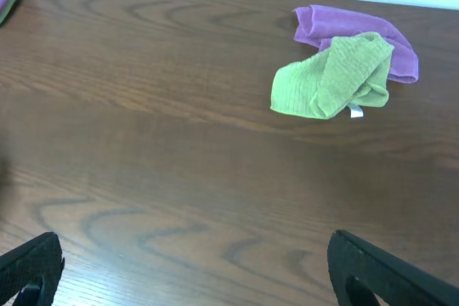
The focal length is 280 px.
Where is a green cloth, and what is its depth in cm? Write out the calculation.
Location: (331, 81)
Opposite edges: (273, 85), (388, 69)
Span in the image = √((388 − 273)² + (85 − 69)²) = 116 px
Physical span ≈ 19.3 cm
Depth = focal length × physical span ÷ span in the image = 280 × 19.3 ÷ 116 = 46.6 cm
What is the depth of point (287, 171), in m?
0.46
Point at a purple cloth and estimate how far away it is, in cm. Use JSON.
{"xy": [325, 22], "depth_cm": 50.0}
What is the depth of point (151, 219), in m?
0.45
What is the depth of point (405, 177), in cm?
43.9
